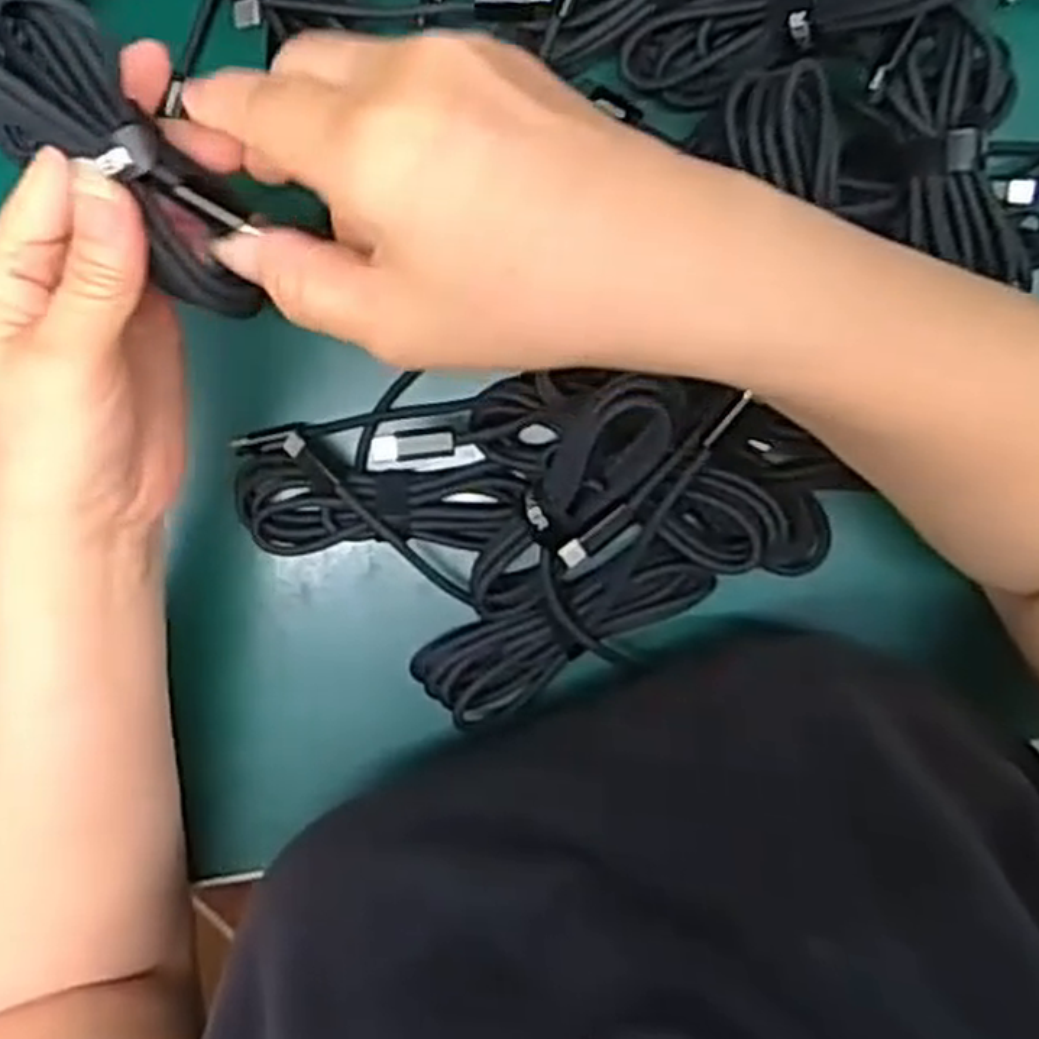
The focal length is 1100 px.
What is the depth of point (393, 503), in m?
0.389
